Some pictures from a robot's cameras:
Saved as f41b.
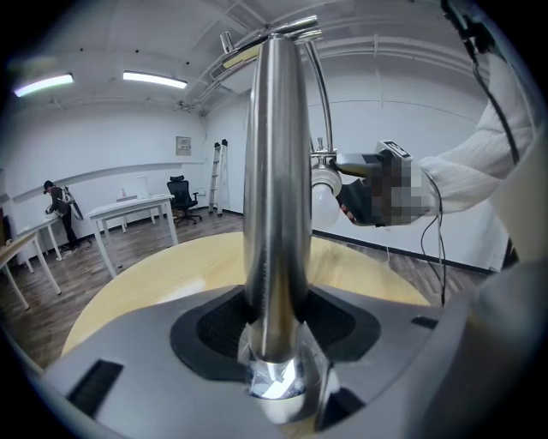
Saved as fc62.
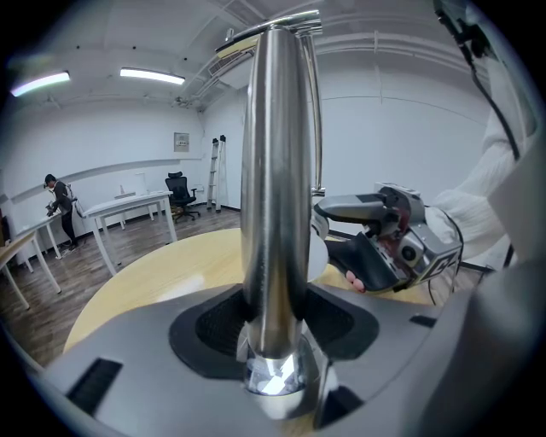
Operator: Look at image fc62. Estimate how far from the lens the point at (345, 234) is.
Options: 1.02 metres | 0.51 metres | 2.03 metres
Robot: 2.03 metres
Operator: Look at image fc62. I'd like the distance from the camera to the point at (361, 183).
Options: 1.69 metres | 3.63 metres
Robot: 1.69 metres
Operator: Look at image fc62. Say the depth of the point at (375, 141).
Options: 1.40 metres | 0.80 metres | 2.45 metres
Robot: 1.40 metres
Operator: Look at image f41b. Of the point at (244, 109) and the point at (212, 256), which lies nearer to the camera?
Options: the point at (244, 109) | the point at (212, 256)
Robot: the point at (212, 256)
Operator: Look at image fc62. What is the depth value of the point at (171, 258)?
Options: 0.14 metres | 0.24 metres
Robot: 0.24 metres
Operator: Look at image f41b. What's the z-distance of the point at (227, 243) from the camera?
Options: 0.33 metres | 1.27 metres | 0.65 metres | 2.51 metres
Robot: 0.33 metres
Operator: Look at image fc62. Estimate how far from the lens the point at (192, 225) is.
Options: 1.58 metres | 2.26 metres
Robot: 2.26 metres
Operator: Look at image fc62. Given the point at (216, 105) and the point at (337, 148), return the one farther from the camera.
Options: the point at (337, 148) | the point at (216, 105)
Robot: the point at (216, 105)
